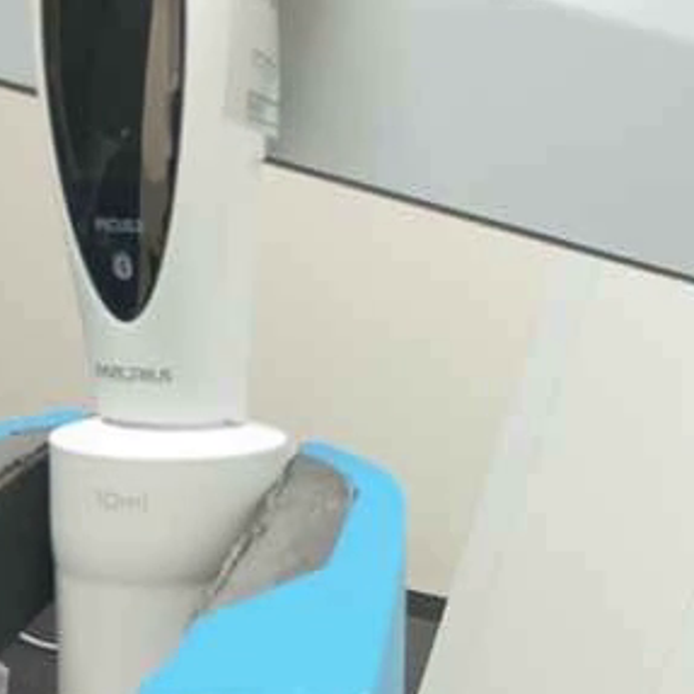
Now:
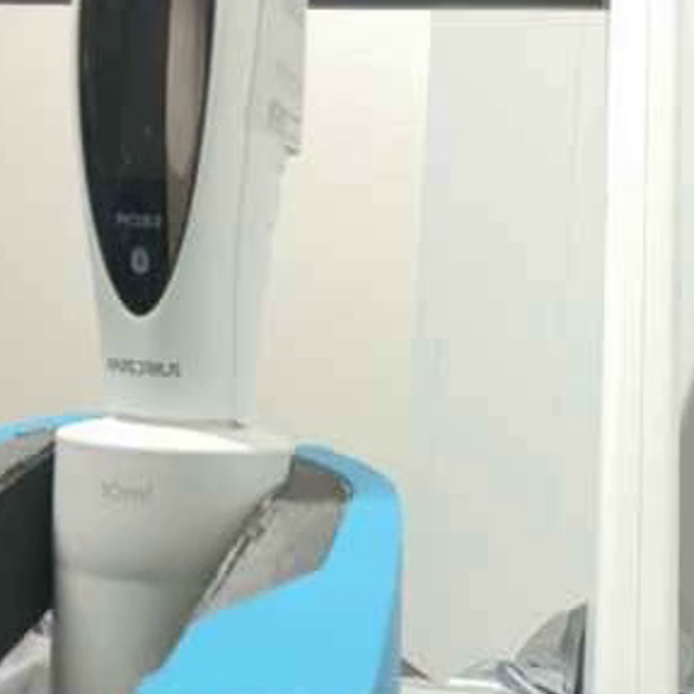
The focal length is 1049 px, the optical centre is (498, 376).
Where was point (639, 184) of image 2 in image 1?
out of view
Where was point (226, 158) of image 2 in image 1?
moved
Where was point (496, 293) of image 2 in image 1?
[643, 424]
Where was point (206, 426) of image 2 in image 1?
moved
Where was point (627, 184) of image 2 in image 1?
out of view
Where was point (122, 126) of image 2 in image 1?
on the gripper
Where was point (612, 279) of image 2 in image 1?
out of view
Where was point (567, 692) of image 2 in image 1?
out of view
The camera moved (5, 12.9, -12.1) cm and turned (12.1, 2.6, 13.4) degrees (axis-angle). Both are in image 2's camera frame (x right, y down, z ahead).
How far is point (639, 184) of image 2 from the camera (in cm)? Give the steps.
Same point in image 1: out of view, so can't triangulate
Depth by eye ≈ 28.4 cm
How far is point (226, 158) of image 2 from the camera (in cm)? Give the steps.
Same point in image 1: it moved, so can't triangulate
Depth by eye ≈ 11.8 cm
